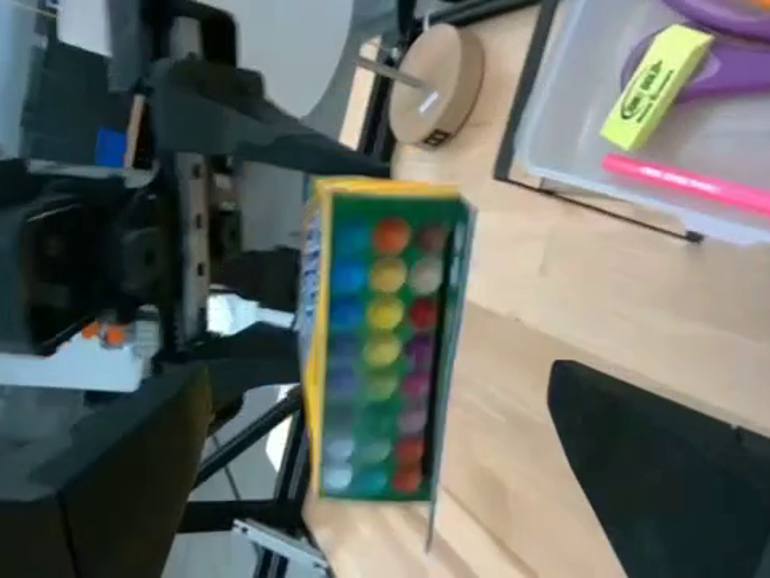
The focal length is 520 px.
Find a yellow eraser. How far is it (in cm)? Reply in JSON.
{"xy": [669, 63], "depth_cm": 20.9}
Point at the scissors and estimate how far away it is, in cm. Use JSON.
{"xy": [745, 66], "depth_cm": 19.1}
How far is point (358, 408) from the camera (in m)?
0.113
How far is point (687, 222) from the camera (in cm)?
18.1
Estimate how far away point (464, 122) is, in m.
0.583
